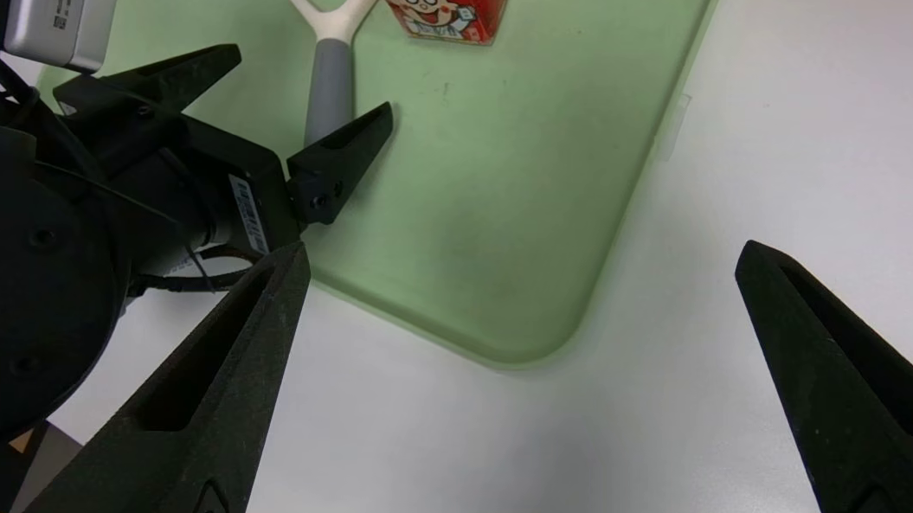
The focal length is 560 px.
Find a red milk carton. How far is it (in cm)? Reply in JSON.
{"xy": [446, 2], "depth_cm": 24.3}
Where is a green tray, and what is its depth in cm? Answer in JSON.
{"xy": [466, 242], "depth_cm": 26.2}
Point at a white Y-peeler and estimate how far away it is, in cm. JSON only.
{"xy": [335, 23], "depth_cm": 28.6}
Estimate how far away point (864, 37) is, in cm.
22.2
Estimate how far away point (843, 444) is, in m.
0.078
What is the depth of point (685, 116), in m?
0.240
